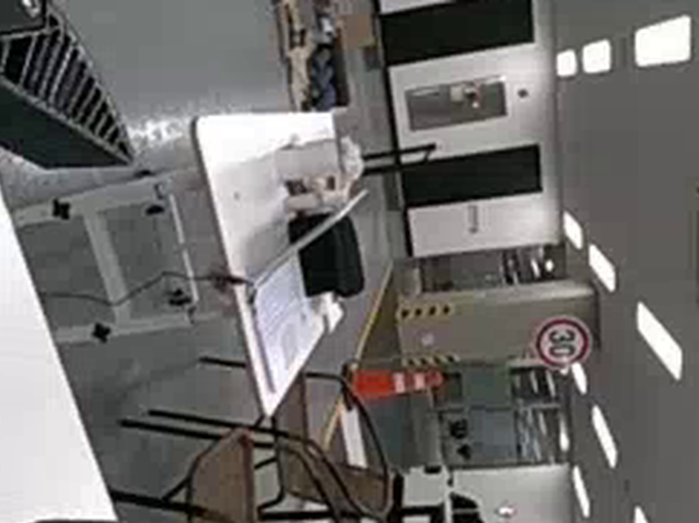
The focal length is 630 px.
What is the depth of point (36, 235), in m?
1.701
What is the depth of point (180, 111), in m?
2.688
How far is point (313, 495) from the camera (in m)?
2.303
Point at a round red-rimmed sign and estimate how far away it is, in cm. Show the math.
Pixel: (564, 336)
Edge pixels: (532, 343), (590, 343)
Span in pixels = 590 - 532 = 58 px
Real span ≈ 46.1 cm
Distance = focal length × real span / span in pixels = 630 × 46.1 / 58 = 500.7 cm
